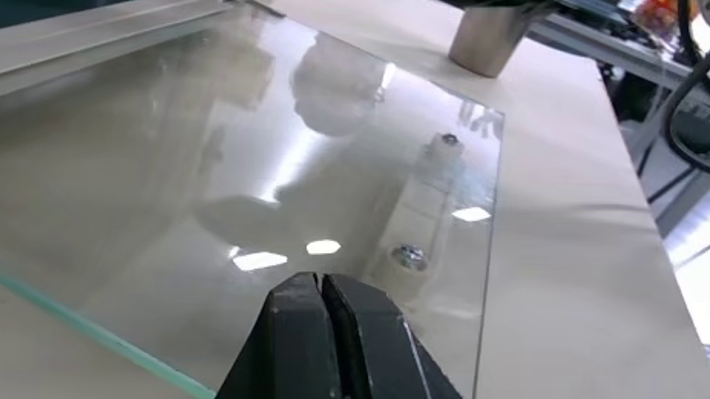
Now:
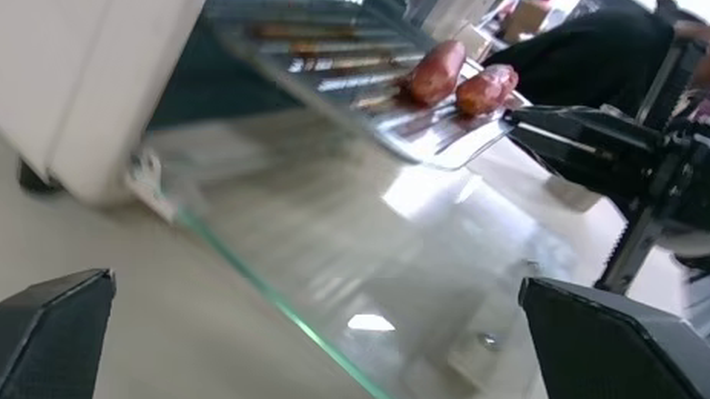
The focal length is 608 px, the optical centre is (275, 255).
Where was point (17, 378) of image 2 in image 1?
on the gripper
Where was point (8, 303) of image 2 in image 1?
on the gripper
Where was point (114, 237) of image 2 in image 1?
out of view
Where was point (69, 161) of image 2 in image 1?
out of view
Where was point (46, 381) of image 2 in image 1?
on the gripper
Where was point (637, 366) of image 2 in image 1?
on the gripper
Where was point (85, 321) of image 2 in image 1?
on the gripper
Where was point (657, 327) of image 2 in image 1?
on the gripper
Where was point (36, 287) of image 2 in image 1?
on the gripper
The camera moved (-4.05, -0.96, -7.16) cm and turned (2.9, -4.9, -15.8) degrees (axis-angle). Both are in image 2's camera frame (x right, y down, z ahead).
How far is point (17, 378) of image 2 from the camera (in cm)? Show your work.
In image 1: it moves with the camera, so can't triangulate
Depth by eye: about 6.6 cm
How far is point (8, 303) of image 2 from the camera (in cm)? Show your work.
In image 1: it moves with the camera, so can't triangulate
Depth by eye: about 8.0 cm
